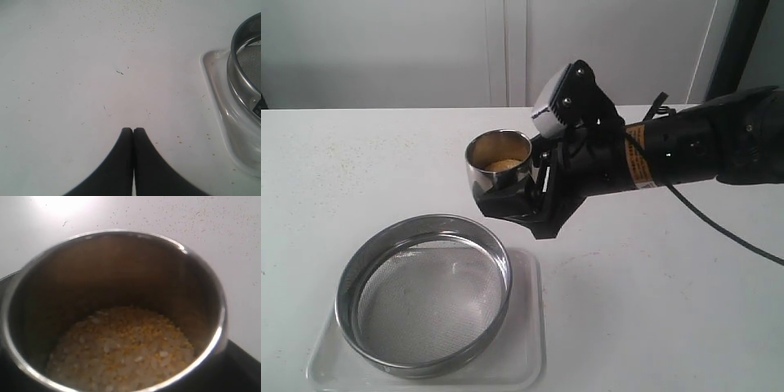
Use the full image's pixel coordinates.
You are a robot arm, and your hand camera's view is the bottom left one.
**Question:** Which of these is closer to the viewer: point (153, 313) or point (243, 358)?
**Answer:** point (243, 358)

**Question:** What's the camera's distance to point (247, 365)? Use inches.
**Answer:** 3.8

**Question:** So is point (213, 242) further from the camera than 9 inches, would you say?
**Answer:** yes

